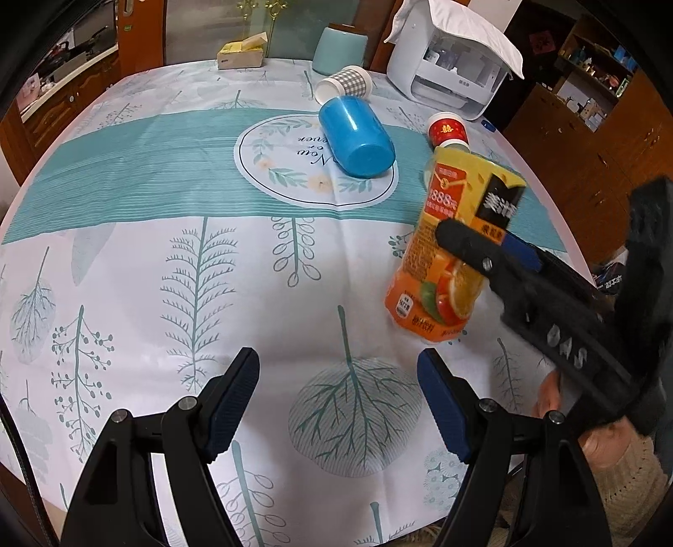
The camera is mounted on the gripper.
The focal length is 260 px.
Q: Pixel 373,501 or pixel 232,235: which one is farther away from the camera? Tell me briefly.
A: That's pixel 232,235.
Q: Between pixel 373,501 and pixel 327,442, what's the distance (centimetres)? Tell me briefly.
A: They're about 6.1 cm apart.
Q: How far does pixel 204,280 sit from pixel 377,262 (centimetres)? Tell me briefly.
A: Somewhere around 14.6 cm.
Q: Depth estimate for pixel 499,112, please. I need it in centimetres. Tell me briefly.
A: I'd say 151.7 cm.
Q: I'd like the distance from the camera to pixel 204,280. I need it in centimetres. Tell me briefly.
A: I'd say 18.1 cm.
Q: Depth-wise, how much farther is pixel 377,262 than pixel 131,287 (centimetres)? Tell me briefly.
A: 6.5 cm.
